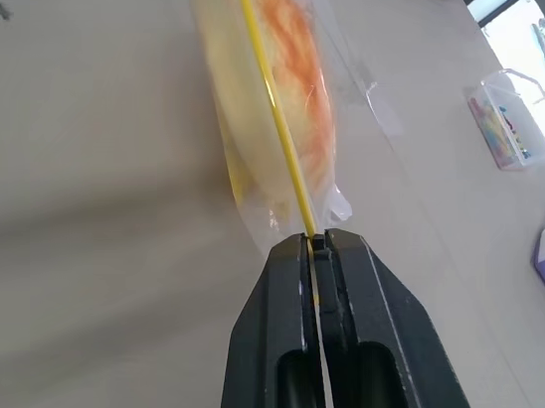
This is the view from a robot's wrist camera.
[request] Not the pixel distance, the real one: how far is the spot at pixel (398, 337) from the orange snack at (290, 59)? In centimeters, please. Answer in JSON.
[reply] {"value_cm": 8.2}
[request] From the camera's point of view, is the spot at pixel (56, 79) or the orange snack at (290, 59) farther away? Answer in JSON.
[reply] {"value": "spot at pixel (56, 79)"}
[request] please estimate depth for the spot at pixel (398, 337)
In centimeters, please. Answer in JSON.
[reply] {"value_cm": 6.2}
